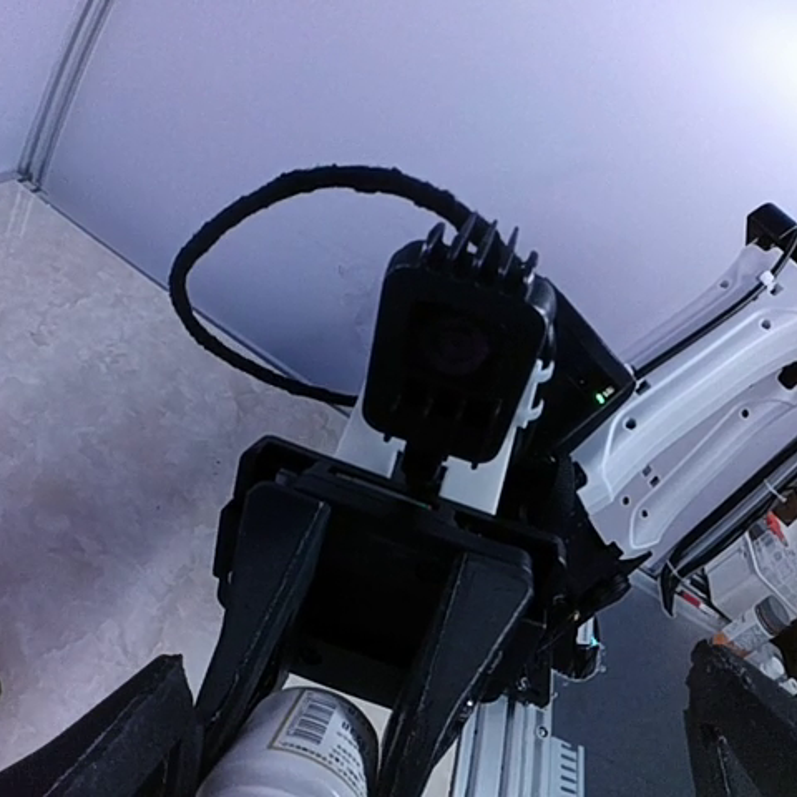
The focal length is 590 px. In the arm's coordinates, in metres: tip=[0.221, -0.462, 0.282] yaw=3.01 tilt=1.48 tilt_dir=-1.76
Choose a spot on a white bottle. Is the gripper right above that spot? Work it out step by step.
White bottle: at (308, 743)
Where the gripper would land: (374, 736)
Error right in the picture ≈ -0.014 m
Error up in the picture ≈ -0.006 m
Picture right, in the arm's axes = (cos(yaw), sin(yaw)) = (cos(3.01), sin(3.01)) = (-0.991, 0.131)
Picture up, in the arm's axes = (-sin(yaw), cos(yaw)) = (-0.131, -0.991)
Move = error right · picture right + error up · picture up = -0.014 · (-0.991, 0.131) + (-0.006) · (-0.131, -0.991) = (0.015, 0.004) m
New position = tip + move = (0.221, -0.462) + (0.015, 0.004) = (0.236, -0.458) m
Distance to move = √(0.015² + 0.004²) = 0.016 m
Lined up (within 0.02 m)? 0.016 < 0.02, so yes
